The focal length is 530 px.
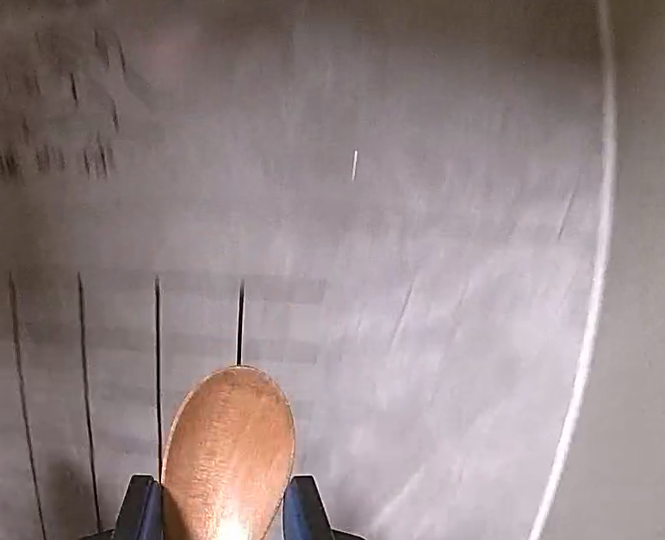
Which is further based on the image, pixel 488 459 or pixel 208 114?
pixel 488 459

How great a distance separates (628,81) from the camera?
0.225 meters

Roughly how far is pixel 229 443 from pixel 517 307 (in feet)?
0.608

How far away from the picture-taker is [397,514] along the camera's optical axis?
0.896ft

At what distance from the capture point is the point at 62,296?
0.244 m

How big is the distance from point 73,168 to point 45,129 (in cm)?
2.6

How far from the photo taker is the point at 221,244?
0.802 feet

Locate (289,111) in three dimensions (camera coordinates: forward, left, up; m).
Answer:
(0.236, 0.017, 0.073)

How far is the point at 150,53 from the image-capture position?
22.7cm

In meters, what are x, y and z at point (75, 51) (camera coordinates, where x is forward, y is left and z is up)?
(0.224, 0.119, 0.113)

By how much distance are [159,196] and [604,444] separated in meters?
0.250

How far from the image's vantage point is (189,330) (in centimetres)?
25.0

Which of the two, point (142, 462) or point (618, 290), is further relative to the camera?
point (142, 462)

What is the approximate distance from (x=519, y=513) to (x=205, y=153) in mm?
262

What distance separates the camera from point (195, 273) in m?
0.246

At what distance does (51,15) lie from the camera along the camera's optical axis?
22.0 cm

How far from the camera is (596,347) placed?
0.256 m

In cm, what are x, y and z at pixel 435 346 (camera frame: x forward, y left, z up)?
(25.8, -5.2, -3.6)

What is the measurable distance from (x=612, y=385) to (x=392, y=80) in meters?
0.179

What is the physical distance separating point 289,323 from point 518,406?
13.0 cm

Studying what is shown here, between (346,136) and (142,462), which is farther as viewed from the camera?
(142,462)
